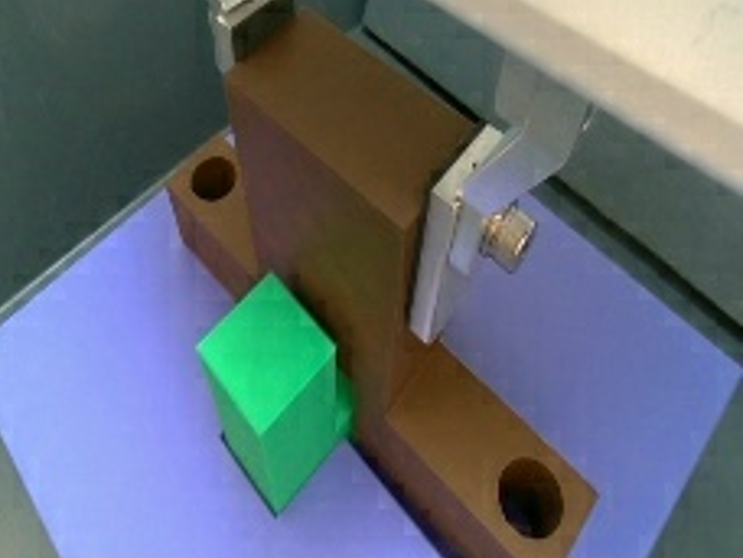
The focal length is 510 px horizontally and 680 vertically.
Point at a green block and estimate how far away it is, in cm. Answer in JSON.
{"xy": [268, 383], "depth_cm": 14.6}
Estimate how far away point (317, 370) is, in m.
0.148
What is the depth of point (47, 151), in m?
0.278
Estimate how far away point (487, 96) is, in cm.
33.2
